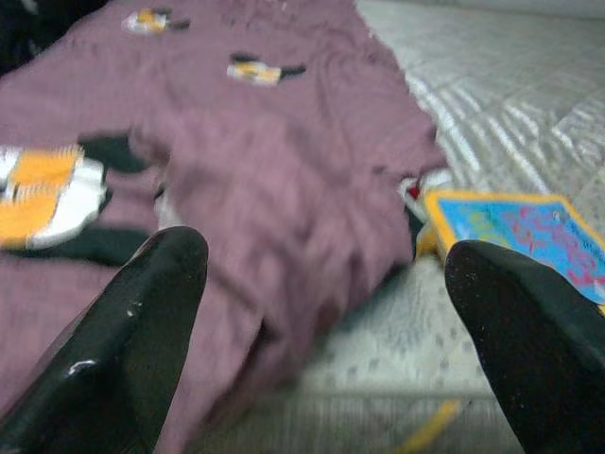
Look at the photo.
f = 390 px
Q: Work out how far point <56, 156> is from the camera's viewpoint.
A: I'd say 39.5 cm.
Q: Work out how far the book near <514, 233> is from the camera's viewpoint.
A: I'd say 38.4 cm.
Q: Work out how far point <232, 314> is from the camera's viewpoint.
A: I'd say 20.8 cm.
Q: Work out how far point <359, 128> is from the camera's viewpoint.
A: I'd say 50.0 cm.
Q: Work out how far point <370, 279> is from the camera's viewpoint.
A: I'd say 26.6 cm.
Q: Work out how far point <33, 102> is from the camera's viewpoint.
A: I'd say 48.0 cm.
